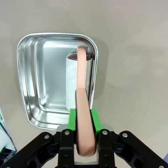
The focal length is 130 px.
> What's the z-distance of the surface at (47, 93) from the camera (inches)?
11 in
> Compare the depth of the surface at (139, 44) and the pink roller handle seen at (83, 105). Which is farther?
the surface at (139, 44)
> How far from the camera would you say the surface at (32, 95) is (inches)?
10 in
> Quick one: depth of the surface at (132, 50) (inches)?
9 in
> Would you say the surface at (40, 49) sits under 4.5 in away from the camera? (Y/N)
N
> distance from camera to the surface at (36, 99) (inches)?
10 in
